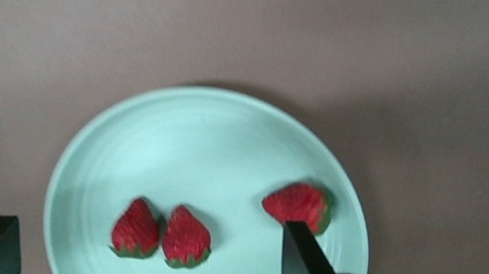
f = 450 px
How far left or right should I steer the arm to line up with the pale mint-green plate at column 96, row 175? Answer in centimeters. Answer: left 4.6 centimeters
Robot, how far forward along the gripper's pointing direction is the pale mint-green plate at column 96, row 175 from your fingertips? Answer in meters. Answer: roughly 0.135 meters
